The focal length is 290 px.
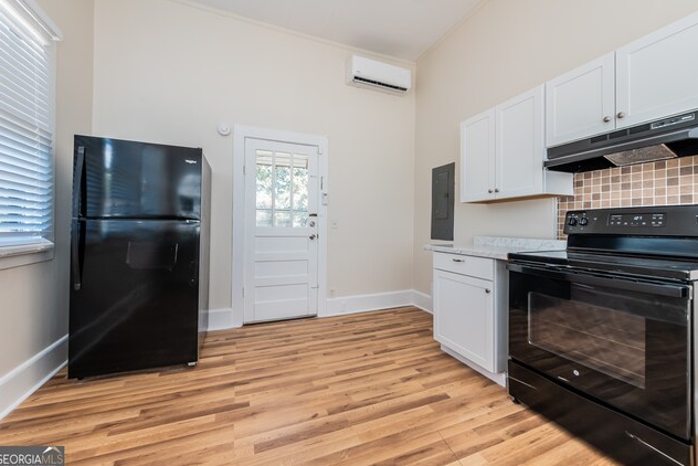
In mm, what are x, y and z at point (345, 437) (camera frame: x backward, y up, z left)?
(-1465, -1041, 20)

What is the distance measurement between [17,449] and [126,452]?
0.49m

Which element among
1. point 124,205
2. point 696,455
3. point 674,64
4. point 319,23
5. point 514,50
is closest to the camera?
point 696,455

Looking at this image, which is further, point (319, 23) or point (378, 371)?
point (319, 23)

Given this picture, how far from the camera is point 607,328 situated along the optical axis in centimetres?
134

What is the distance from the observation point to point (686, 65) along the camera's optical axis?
4.38ft

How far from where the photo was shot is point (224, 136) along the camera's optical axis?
3012mm

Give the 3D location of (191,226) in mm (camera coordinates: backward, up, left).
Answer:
(-2130, 44, 1164)

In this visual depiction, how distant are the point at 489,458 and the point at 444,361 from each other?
966 mm

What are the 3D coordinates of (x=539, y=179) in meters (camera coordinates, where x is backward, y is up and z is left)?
(-2.01, 0.37, -1.32)

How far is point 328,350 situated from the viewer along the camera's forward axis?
8.20ft

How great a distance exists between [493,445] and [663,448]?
0.63 m

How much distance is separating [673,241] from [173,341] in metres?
3.04

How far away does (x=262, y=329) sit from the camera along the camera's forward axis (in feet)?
9.80

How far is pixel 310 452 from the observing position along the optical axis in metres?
1.37

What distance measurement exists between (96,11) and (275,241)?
262cm

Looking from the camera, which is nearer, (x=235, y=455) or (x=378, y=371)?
(x=235, y=455)

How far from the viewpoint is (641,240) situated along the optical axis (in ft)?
5.07

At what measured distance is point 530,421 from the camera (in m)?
1.61

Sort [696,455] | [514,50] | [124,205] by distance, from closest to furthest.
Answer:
[696,455]
[124,205]
[514,50]

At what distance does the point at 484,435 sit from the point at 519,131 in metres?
1.98

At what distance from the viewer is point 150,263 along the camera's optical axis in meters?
2.03

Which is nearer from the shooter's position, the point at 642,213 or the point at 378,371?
the point at 642,213
